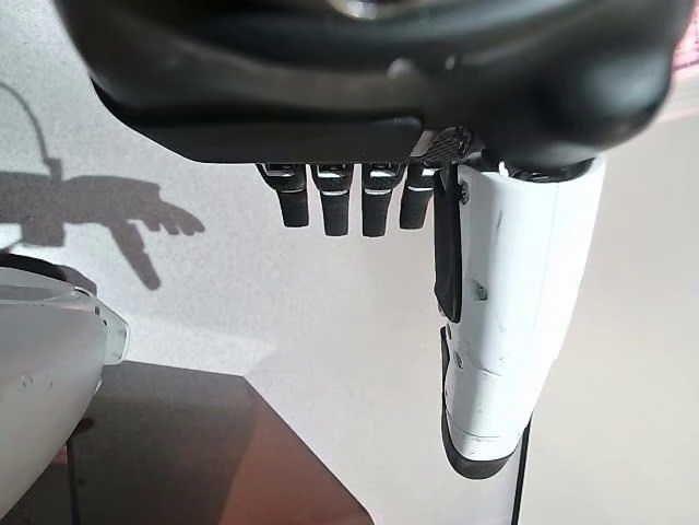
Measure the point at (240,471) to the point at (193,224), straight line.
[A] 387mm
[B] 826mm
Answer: A
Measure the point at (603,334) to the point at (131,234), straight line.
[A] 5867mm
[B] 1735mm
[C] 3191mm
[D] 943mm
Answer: B
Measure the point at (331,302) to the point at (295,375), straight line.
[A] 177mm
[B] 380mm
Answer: A
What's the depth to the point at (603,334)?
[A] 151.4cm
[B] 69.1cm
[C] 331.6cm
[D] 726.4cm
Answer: A
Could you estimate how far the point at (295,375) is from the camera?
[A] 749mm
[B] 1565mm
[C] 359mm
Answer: A
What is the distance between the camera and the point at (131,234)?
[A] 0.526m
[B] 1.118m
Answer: A
